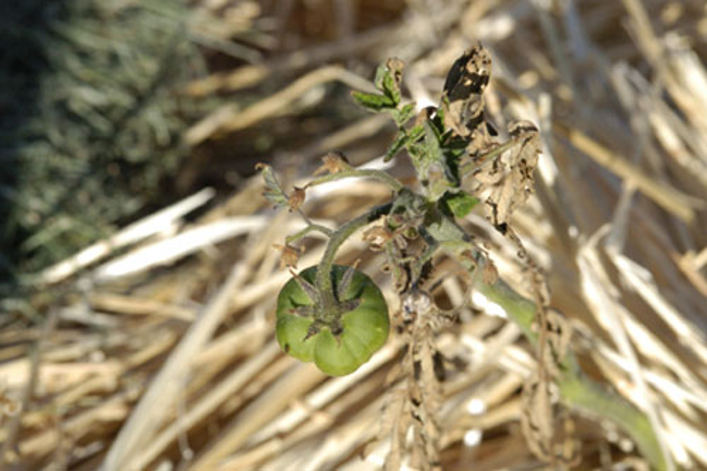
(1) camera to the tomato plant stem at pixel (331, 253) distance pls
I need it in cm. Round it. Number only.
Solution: 33
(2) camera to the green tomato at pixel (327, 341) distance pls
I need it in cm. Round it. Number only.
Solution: 34
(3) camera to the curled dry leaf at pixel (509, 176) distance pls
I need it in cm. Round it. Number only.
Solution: 36
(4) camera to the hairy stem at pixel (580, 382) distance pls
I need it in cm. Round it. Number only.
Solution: 43
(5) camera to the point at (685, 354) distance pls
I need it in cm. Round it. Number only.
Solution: 53
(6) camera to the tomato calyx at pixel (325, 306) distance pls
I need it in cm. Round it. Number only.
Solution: 34
